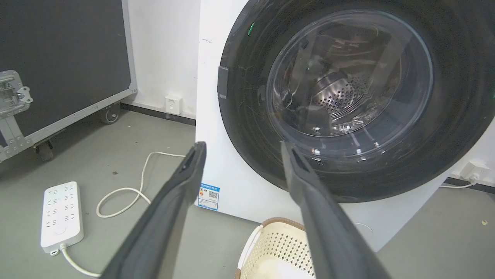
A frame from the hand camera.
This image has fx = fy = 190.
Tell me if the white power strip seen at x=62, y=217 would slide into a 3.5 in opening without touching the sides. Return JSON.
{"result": false}

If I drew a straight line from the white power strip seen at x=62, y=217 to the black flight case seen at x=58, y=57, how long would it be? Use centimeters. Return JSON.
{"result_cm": 54.8}

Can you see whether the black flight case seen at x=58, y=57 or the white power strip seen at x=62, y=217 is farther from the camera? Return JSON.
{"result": "black flight case"}

